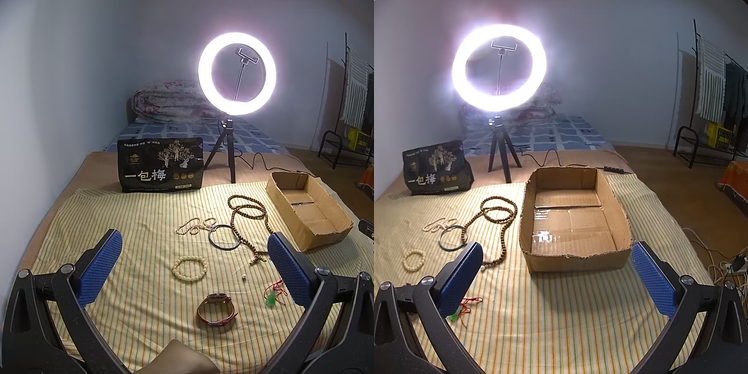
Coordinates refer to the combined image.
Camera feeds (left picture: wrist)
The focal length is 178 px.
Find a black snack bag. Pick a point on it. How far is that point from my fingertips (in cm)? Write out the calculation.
Where the fingertips would meet: at (193, 228), depth ≈ 13.1 cm
Black snack bag: at (160, 165), depth ≈ 47.4 cm
Ahead = object depth - fingertip depth = 47.4 - 13.1 = 34.3 cm
Right of the fingertips ≈ -8.8 cm
Down from the fingertips ≈ -7.8 cm
Straight-line distance = √(ahead² + right² + down²) = √(34.3² + (-8.8)² + (-7.8)²) = 36.3 cm
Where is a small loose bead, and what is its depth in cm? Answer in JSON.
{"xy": [243, 276], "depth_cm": 27.9}
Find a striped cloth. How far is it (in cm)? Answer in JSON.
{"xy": [140, 218], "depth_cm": 39.7}
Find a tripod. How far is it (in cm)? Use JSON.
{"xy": [228, 130], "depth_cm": 53.0}
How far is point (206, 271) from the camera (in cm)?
29.3
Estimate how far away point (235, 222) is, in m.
0.403
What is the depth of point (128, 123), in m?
1.210
